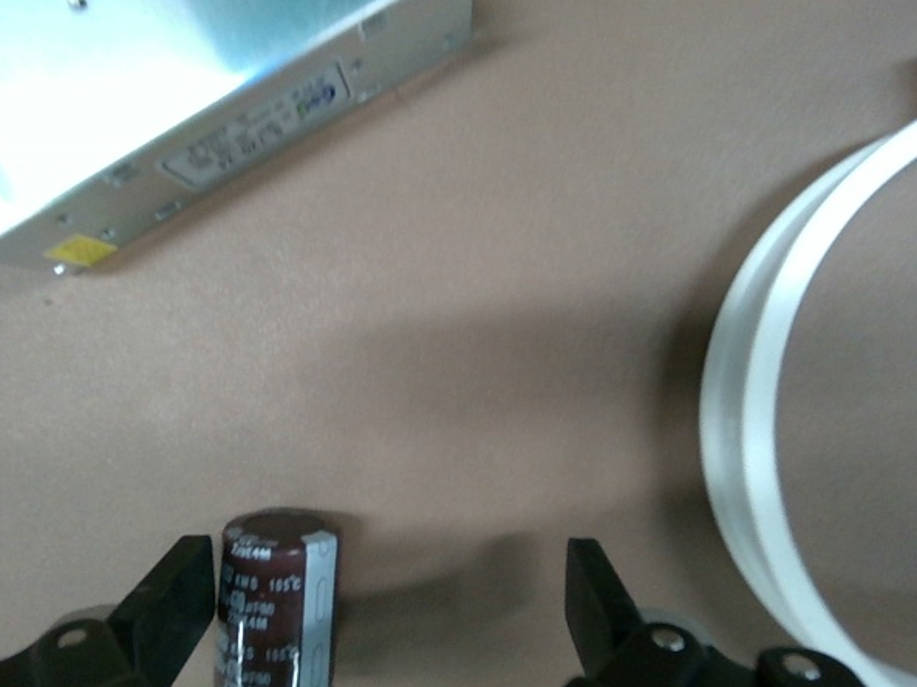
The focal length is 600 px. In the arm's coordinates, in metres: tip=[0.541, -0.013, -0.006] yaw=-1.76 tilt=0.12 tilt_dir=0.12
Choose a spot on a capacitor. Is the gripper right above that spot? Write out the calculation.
Capacitor: at (276, 615)
Spot straight below the gripper: (389, 569)
Offset right in the picture ~ -0.023 m
Offset up in the picture ~ 0.000 m
Picture right, in the arm's axes = (cos(yaw), sin(yaw)) = (cos(-1.76), sin(-1.76)) = (-0.188, -0.982)
Picture up, in the arm's axes = (-sin(yaw), cos(yaw)) = (0.982, -0.188)
Move = offset right * picture right + offset up * picture up = -0.023 * (-0.188, -0.982) + 0.000 * (0.982, -0.188) = (0.004, 0.023) m
Goal = tip + move = (0.541, -0.013) + (0.004, 0.023) = (0.545, 0.010) m
Length of the move = sqrt(0.004**2 + 0.023**2) = 0.023 m
Lined up (within 0.02 m)? 0.023 >= 0.02, so no
